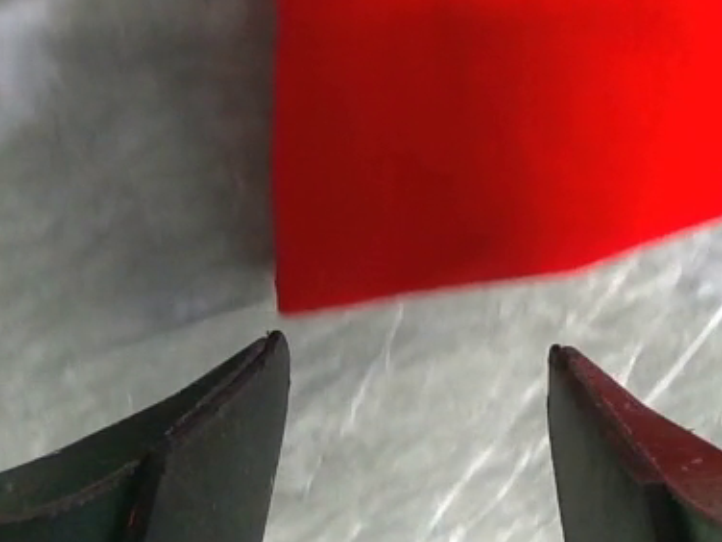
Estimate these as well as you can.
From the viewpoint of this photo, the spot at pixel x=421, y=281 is 170 millimetres away.
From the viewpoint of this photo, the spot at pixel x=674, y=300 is 255 millimetres away.
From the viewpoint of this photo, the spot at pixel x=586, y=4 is 141 millimetres away.
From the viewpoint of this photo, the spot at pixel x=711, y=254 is 249 millimetres away.
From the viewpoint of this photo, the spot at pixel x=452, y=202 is 159 millimetres away.
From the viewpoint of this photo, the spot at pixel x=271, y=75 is 135 millimetres away.
